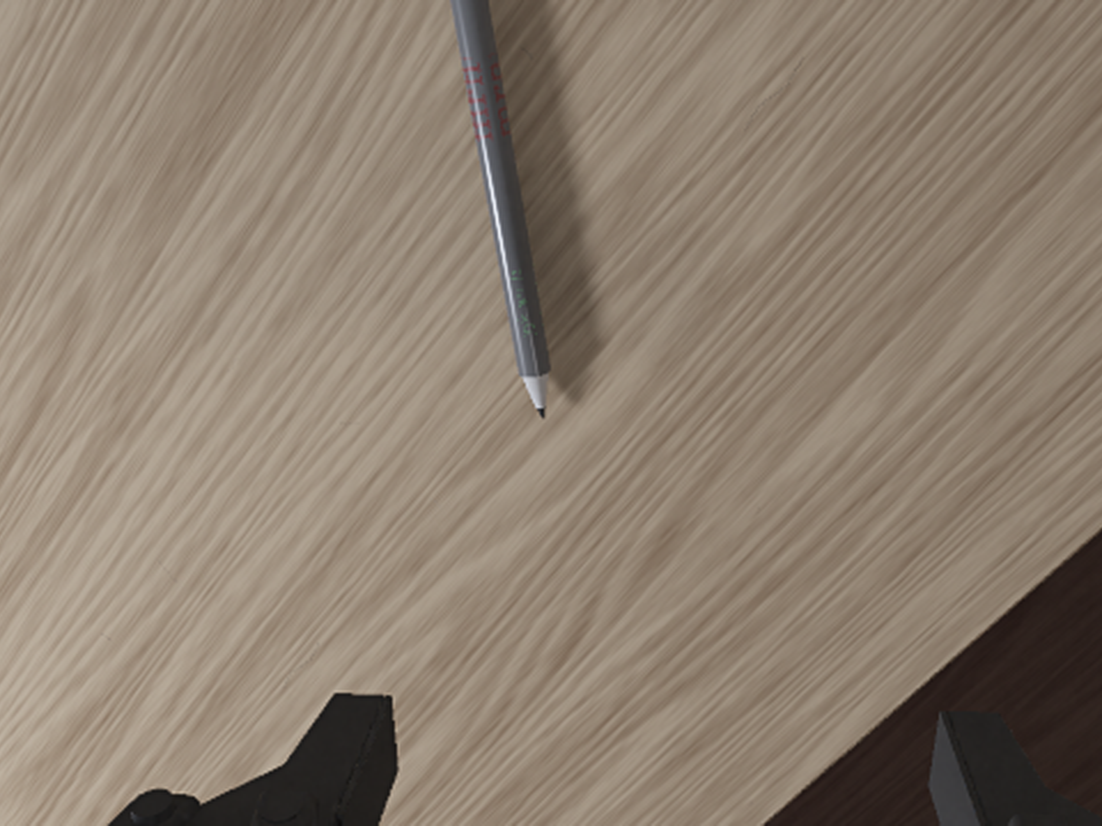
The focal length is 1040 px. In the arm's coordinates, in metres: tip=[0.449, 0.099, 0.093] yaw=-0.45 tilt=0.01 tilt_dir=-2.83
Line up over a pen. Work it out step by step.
Pen: at (503, 193)
Where the gripper would land: (674, 449)
Error right in the picture ≈ -0.035 m
Error up in the picture ≈ 0.058 m
Picture right, in the arm's axes = (cos(yaw), sin(yaw)) = (cos(-0.45), sin(-0.45)) = (0.900, -0.435)
Picture up, in the arm's axes = (-sin(yaw), cos(yaw)) = (0.435, 0.900)
Move = error right × picture right + error up × picture up = -0.035 × (0.900, -0.435) + 0.058 × (0.435, 0.900) = (-0.006, 0.067) m
New position = tip + move = (0.449, 0.099) + (-0.006, 0.067) = (0.443, 0.166) m
Distance to move = √((-0.006)² + 0.067²) = 0.067 m
Lined up to begin with (within 0.02 m)? 0.067 ≥ 0.02, so no
